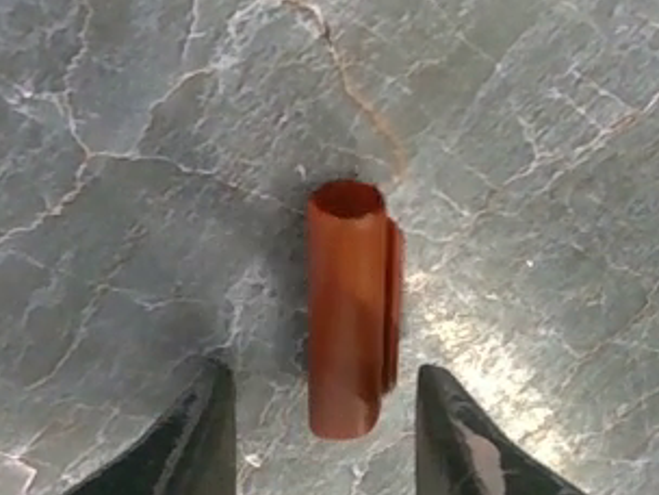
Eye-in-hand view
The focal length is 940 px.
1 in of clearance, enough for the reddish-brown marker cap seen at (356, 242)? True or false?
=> true
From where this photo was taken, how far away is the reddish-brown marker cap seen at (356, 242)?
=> 13.1 cm
